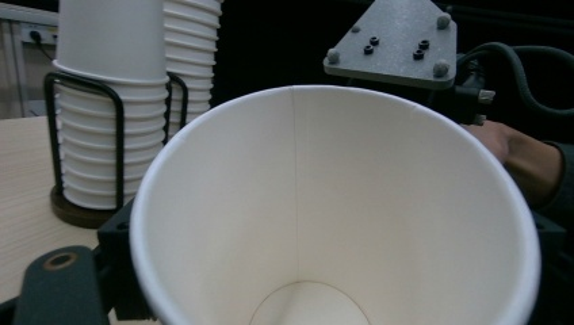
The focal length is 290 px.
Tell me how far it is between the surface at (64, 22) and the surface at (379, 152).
25.6 centimeters
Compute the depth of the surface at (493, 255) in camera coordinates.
6.3 centimeters
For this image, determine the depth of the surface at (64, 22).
22.1 centimeters
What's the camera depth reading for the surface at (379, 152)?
10.0 centimeters
